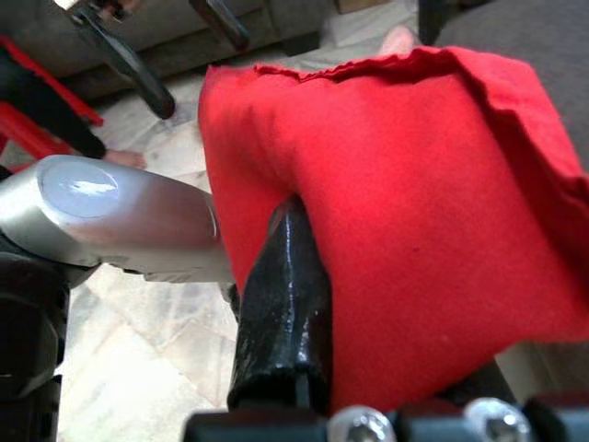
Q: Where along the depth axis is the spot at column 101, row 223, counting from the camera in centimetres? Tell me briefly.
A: Looks like 25.7 centimetres.
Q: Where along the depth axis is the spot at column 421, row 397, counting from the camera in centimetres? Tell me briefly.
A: Looks like 6.8 centimetres.
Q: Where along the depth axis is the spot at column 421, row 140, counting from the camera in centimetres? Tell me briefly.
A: Looks like 6.1 centimetres.
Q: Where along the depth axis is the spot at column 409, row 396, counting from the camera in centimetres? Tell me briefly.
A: Looks like 6.7 centimetres.
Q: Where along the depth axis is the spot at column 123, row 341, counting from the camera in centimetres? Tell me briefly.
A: Looks like 87.6 centimetres.
